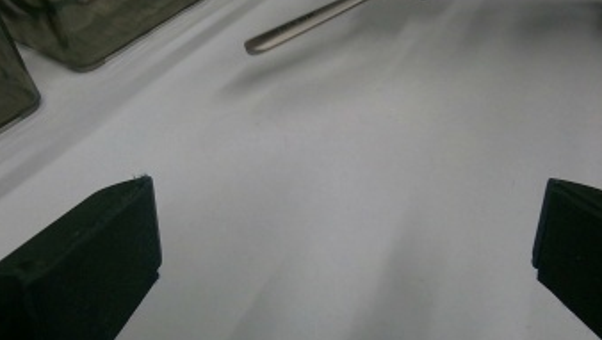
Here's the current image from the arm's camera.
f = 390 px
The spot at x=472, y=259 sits 0.16 metres from the camera.
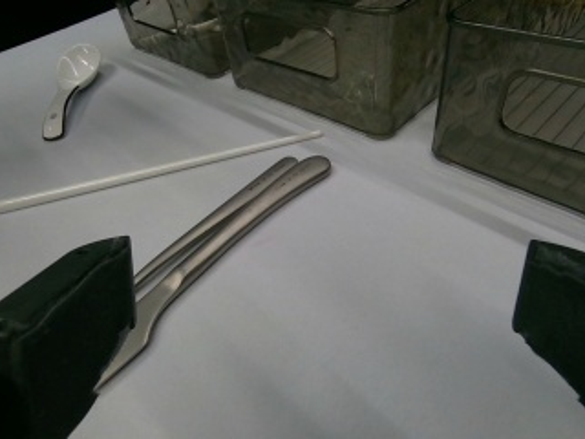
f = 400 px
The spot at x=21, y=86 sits 0.39 metres from the camera.
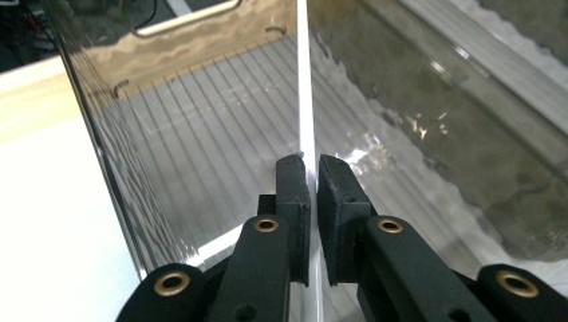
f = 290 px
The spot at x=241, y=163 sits 0.20 metres from the camera.
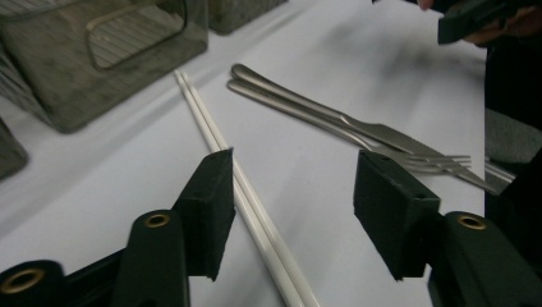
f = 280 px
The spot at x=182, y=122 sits 0.20 metres from the camera.
